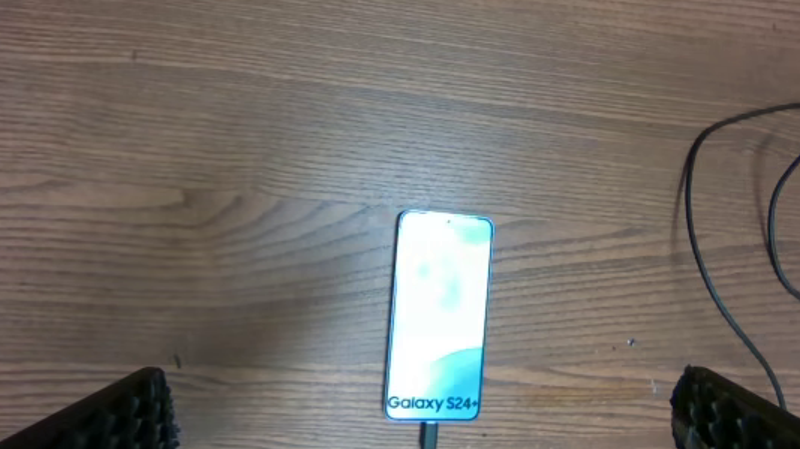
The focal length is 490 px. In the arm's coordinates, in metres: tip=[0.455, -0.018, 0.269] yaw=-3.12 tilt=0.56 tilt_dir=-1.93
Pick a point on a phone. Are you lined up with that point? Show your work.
Phone: at (444, 240)
Spot straight below the gripper: (319, 290)
Offset right in the image ~ 0.093 m
Offset up in the image ~ 0.039 m
Image right, in the arm's axes = (cos(yaw), sin(yaw)) = (cos(-3.12), sin(-3.12)) = (-1.000, -0.022)
Image up, in the arm's axes = (-sin(yaw), cos(yaw)) = (0.022, -1.000)
Move = offset right * image right + offset up * image up = 0.093 * (-1.000, -0.022) + 0.039 * (0.022, -1.000) = (-0.092, -0.041) m
Goal = tip + move = (0.455, -0.018) + (-0.092, -0.041) = (0.363, -0.059) m
Length of the move = sqrt((-0.092)**2 + (-0.041)**2) = 0.101 m
Lined up (within 0.02 m)? 0.101 >= 0.02, so no
